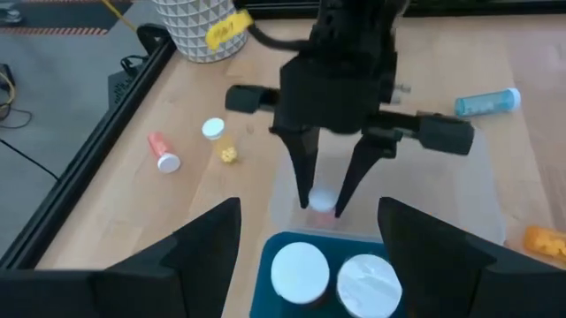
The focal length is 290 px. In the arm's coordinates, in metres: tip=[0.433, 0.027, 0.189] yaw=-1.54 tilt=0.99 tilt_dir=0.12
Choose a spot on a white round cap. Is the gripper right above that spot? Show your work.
White round cap: at (299, 266)
Going straight down, the gripper lands at: (323, 287)
Error right in the image ≈ -0.018 m
Error up in the image ≈ 0.016 m
Image right, in the arm's axes = (cos(yaw), sin(yaw)) = (cos(-1.54), sin(-1.54)) = (0.031, -1.000)
Image up, in the arm's axes = (-sin(yaw), cos(yaw)) = (1.000, 0.031)
Move = error right × image right + error up × image up = -0.018 × (0.031, -1.000) + 0.016 × (1.000, 0.031) = (0.015, 0.018) m
Goal = tip + move = (0.433, 0.027) + (0.015, 0.018) = (0.448, 0.045) m
Length of the move = √(0.015² + 0.018²) = 0.023 m
Lined up (within 0.02 m)? 0.023 ≥ 0.02, so no
